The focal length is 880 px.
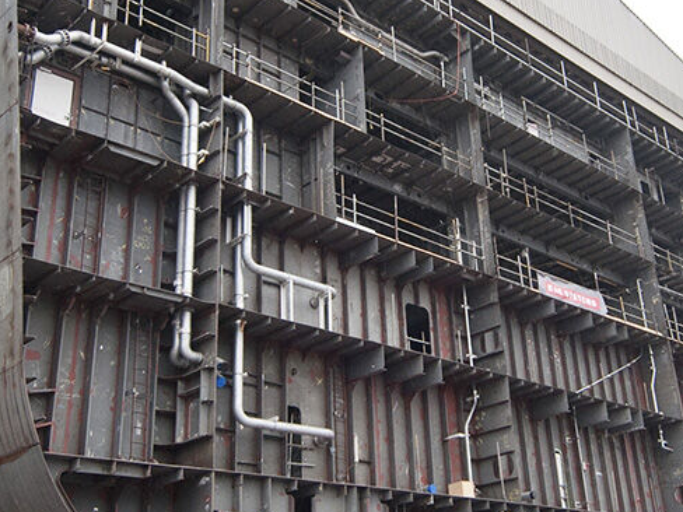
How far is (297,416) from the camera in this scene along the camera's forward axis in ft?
50.0

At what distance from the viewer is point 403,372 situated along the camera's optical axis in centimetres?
1673

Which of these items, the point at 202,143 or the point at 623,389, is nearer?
the point at 202,143

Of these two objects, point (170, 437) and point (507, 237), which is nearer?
point (170, 437)

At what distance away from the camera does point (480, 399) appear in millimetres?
18581

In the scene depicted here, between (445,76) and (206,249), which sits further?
(445,76)

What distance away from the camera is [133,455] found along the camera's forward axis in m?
12.6

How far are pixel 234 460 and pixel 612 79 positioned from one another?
21004 mm

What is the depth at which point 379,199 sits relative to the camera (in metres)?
20.2

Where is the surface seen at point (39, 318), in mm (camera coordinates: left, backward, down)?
(4307, -12357, 888)

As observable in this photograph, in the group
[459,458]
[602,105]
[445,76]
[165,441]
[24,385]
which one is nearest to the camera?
[24,385]

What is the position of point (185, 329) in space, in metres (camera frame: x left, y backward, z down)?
(2.40, -13.37, 1.13)

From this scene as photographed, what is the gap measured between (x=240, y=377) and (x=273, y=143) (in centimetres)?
550

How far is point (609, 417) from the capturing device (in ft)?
70.0

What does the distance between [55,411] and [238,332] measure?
316 cm

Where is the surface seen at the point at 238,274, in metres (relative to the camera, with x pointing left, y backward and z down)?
(1.69, -14.34, 0.31)

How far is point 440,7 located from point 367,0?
271cm

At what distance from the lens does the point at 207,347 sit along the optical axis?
43.9 ft

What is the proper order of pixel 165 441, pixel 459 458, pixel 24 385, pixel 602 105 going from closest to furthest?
pixel 24 385, pixel 165 441, pixel 459 458, pixel 602 105

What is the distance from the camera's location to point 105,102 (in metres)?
14.4

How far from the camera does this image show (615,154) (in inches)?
1077

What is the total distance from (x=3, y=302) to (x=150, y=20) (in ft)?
25.5

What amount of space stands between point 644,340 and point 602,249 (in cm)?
267
